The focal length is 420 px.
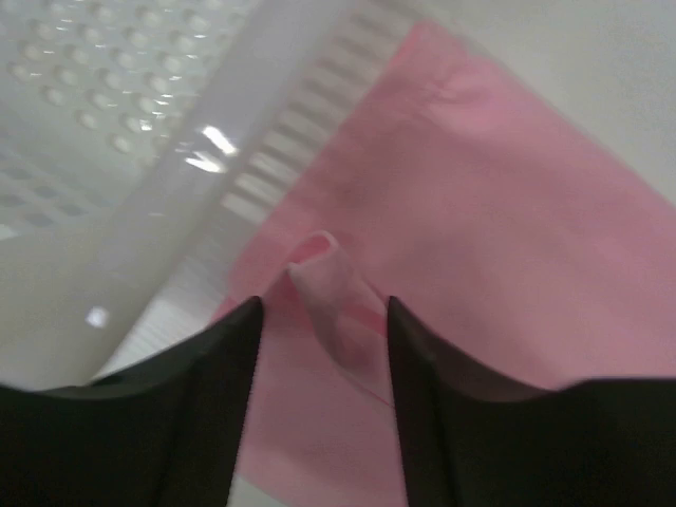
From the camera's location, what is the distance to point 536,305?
0.185 meters

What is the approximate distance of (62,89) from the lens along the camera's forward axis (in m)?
0.165

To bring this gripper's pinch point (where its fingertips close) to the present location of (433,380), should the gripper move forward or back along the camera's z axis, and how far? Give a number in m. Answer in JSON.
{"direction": "back", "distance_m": 0.072}

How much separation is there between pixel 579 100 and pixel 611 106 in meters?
0.014

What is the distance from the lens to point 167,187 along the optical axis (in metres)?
0.173

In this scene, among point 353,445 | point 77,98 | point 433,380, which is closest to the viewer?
point 433,380

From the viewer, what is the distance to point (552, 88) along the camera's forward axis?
0.173m

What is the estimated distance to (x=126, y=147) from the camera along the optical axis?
16.9 centimetres

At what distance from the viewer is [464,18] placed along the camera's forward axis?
168mm

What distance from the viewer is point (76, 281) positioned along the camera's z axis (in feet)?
0.588

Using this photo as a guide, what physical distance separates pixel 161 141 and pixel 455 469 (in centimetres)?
16.1

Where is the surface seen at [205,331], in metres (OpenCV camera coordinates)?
(-0.035, 0.019, 0.109)

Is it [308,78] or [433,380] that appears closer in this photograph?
[433,380]

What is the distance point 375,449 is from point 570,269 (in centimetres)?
12.0

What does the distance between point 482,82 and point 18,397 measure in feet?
0.597

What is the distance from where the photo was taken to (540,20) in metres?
0.169

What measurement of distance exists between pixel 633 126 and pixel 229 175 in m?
0.173

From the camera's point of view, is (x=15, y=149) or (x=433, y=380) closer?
(x=433, y=380)

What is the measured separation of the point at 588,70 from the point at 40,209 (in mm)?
239

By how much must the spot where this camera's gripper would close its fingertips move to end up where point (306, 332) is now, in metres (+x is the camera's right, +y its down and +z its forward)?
(-0.007, 0.015, 0.025)

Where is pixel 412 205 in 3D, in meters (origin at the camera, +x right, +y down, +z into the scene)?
(0.032, -0.022, 0.178)

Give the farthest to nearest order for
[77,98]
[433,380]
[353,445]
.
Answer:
[353,445]
[77,98]
[433,380]

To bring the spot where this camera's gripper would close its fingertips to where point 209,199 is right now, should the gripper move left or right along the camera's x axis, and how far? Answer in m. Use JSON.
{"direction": "left", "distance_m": 0.048}

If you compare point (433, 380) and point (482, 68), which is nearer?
point (433, 380)

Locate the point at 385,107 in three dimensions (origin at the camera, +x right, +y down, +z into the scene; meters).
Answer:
(0.020, -0.062, 0.172)

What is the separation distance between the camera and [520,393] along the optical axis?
0.208 ft

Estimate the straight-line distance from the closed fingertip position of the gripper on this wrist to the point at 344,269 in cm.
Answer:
2.1
